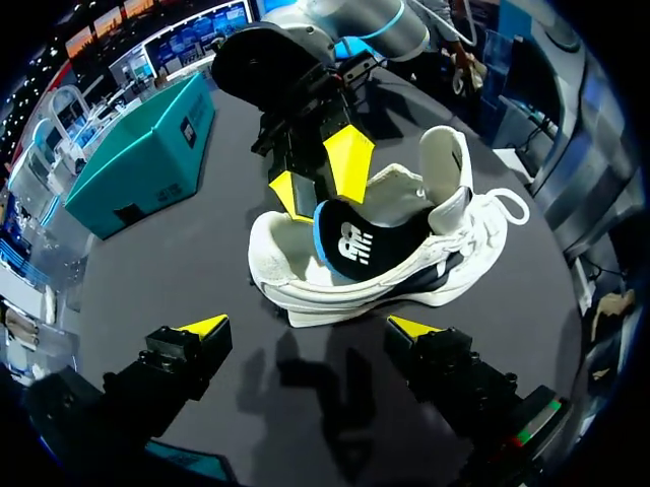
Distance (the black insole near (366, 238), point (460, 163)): 8cm
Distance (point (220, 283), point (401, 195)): 22cm
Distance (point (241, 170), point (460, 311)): 38cm
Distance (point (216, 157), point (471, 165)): 48cm
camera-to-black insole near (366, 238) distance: 15cm
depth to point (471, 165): 30cm
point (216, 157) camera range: 36cm
